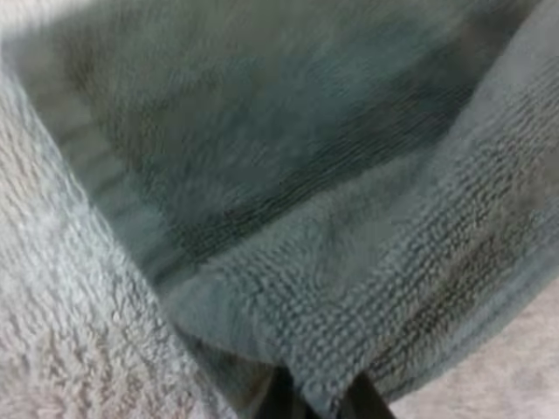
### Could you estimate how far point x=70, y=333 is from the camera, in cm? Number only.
14.0

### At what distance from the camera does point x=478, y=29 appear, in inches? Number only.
5.9

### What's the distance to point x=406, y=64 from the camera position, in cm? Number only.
14.4

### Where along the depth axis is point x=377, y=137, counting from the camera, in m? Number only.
0.133

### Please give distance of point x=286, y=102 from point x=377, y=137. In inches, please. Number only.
1.0

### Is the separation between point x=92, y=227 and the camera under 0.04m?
No.

